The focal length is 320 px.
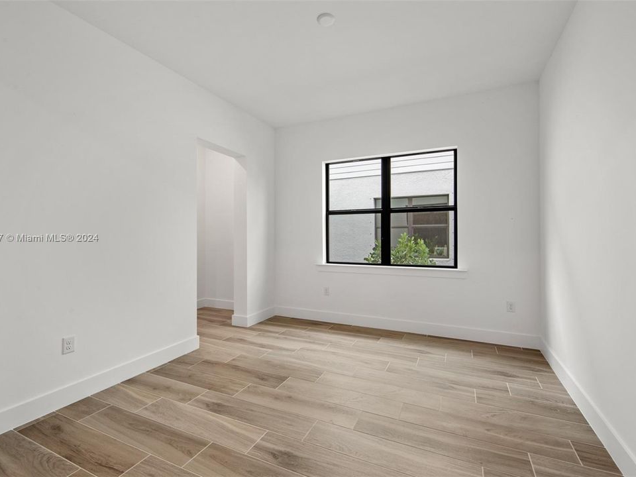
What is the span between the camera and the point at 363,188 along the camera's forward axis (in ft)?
13.5

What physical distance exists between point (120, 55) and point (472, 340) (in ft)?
13.2

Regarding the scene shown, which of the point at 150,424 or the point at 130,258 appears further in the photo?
the point at 130,258

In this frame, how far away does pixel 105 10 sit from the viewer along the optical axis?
213 cm

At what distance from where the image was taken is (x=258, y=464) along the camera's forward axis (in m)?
1.55

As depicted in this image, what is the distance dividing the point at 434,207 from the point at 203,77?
2.74 meters

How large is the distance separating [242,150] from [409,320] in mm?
2746

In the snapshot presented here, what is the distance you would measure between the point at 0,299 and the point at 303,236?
295 cm

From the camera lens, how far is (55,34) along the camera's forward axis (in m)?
2.06

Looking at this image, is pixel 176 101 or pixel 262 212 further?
pixel 262 212

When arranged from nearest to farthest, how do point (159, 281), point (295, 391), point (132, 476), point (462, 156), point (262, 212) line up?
point (132, 476) → point (295, 391) → point (159, 281) → point (462, 156) → point (262, 212)

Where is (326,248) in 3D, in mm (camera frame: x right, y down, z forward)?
(121, 137, 4304)

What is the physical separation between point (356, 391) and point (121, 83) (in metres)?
2.85

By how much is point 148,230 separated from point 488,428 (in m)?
2.76

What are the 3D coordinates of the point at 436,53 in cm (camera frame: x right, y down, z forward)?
(97, -151, 263)

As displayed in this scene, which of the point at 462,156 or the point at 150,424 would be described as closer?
the point at 150,424

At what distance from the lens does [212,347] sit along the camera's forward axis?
126 inches

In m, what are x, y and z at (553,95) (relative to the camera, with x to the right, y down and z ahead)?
(1.90, -1.15, 2.59)

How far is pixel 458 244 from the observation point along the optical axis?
346cm

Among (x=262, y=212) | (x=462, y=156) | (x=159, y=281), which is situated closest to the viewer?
(x=159, y=281)

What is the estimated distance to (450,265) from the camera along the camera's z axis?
3621mm

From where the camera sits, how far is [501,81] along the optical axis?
3.10 metres

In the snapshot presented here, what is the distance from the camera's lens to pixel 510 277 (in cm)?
321
